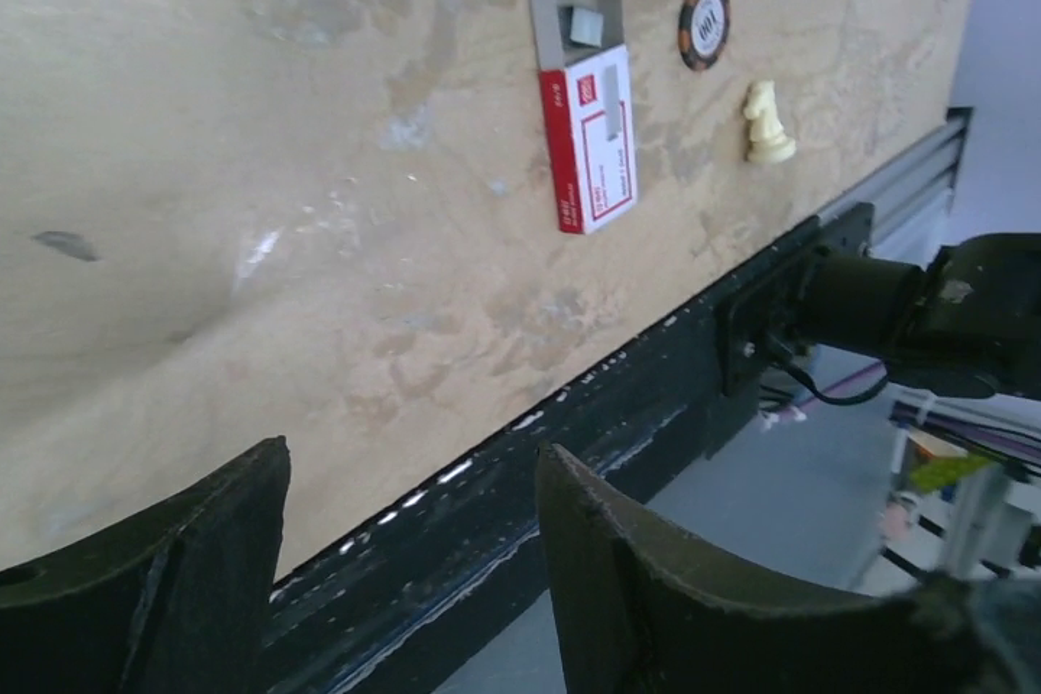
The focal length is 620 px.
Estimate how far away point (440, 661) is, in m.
0.299
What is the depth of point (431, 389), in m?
0.255
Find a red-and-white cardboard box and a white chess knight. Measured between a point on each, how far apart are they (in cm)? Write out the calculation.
Red-and-white cardboard box: pixel (586, 75), depth: about 23.8 cm
White chess knight: pixel (774, 145), depth: about 33.9 cm
Gap across the image: about 12.7 cm
Depth gap = 33.9 - 23.8 = 10.1 cm
Straight-line distance = sqrt(gap across the image^2 + depth gap^2) = sqrt(12.7^2 + 10.1^2) = 16.2 cm
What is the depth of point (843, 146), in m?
0.433
